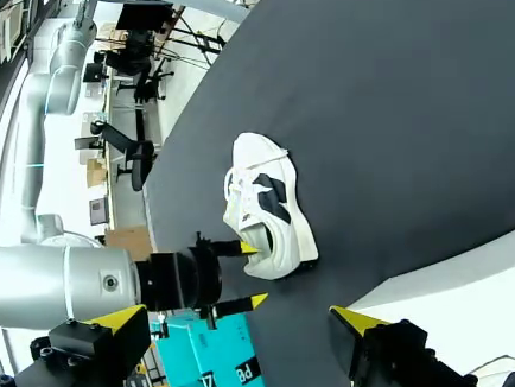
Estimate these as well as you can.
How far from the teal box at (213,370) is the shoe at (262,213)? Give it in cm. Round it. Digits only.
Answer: 39
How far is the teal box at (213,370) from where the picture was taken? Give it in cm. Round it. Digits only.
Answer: 50
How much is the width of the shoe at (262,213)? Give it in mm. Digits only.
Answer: 130
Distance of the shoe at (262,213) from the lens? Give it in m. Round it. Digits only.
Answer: 0.40
